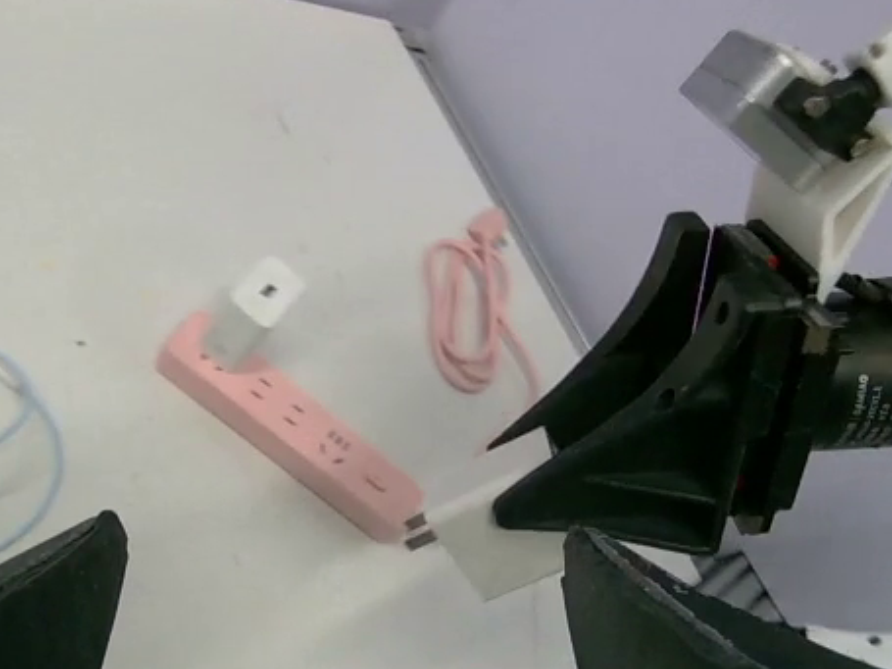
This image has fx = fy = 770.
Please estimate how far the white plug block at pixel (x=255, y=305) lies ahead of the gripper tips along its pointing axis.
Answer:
Approx. 27.7 cm
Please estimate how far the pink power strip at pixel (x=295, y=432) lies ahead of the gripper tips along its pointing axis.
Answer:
Approx. 24.9 cm
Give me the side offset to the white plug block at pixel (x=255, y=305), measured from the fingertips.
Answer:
6.8 cm to the left
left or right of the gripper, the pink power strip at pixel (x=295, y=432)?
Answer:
Left
